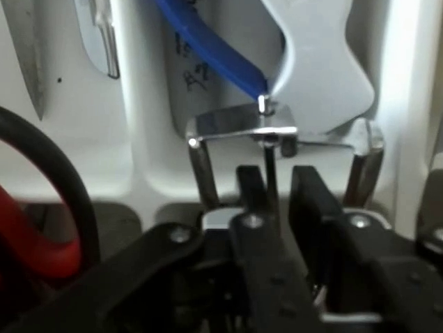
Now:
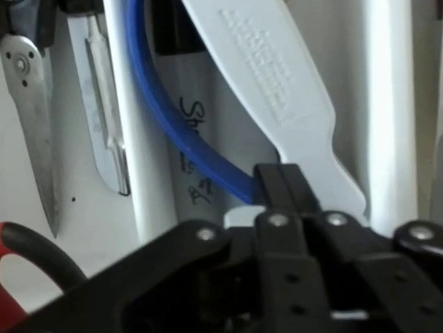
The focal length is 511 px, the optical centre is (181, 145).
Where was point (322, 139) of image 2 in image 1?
[335, 24]
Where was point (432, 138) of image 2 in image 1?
out of view
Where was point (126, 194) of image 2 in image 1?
[115, 77]
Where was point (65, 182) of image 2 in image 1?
[50, 61]
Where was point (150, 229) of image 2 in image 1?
[140, 115]
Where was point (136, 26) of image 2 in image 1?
out of view
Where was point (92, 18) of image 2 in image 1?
out of view
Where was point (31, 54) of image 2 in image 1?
out of view
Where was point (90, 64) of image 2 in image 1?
out of view
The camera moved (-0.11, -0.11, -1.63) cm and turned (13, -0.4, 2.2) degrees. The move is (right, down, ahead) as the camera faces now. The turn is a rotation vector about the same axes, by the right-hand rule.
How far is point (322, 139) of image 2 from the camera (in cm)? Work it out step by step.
Same point in image 1: (335, 24)
Lens distortion: small
With the camera's turn undone = (335, 24) rotated by (-13, 0.4, -2.2) degrees = (332, 136)
Disparity in x = 332 - 322 = 10 px
Pixels from centre = 332 - 181 = 151 px
Depth = (focal length * move right - pixels from centre * move ahead) / disparity = (511 * (-0.11) - 151 * (-1.63)) / 10 = (-56.21 - (-246.13)) / 10 = 189.92 / 10 = 19.0 cm
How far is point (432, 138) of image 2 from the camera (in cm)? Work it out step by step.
Same point in image 1: out of view, so can't triangulate
Depth by eye ~ 18.7 cm
